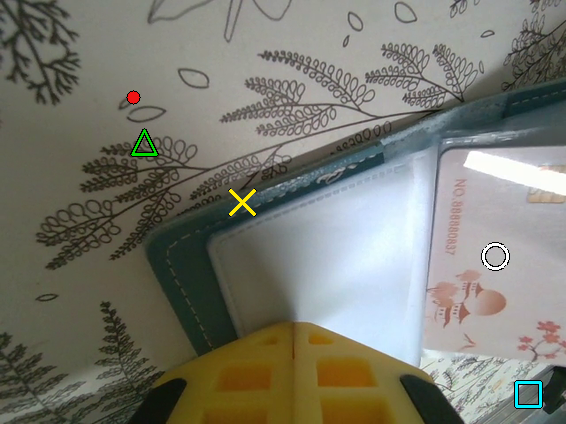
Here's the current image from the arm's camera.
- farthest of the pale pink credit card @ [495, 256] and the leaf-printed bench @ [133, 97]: pale pink credit card
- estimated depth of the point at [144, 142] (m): 0.060
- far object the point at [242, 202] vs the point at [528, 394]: point at [528, 394]
